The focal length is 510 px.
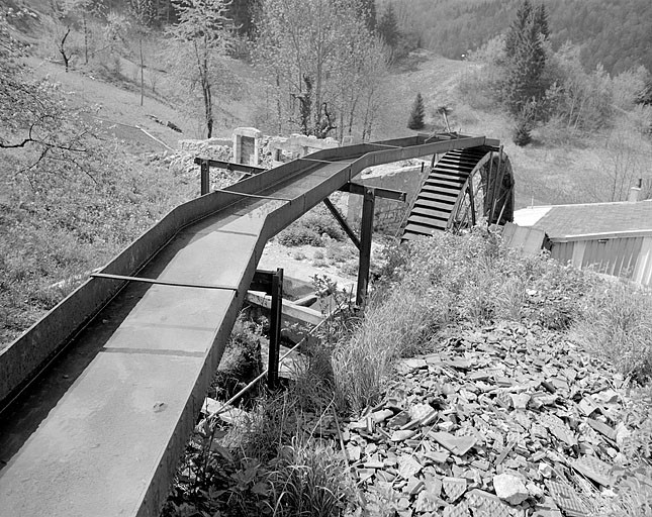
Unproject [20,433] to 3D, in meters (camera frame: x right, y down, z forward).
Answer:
(-1.11, 0.64, 1.86)

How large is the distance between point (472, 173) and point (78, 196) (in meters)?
8.64

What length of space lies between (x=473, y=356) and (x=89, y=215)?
8.79 m

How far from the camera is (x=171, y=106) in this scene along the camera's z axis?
3148 cm

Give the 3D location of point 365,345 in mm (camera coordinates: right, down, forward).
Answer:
(316, 702, 4086)

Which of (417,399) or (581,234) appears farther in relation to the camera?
(581,234)

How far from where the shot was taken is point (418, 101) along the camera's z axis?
43.0 metres

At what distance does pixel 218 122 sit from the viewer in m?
32.0

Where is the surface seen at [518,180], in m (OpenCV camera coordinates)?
(12.57, -5.13, 33.31)

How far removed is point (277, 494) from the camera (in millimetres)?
2723

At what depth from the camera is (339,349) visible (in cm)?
417

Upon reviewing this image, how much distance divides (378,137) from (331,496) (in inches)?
1307

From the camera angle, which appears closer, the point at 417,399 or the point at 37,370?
the point at 37,370

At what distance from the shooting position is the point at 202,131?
25250 mm

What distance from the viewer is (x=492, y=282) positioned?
570 cm

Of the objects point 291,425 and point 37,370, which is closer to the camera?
point 37,370

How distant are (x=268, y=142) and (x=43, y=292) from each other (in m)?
11.7

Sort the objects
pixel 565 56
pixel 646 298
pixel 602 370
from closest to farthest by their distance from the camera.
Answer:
pixel 602 370
pixel 646 298
pixel 565 56

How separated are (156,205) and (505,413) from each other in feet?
33.8

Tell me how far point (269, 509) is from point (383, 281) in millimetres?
3848

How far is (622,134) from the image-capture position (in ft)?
127

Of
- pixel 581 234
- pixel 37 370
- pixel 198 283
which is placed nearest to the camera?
pixel 37 370

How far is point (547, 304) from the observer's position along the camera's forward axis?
17.0 feet
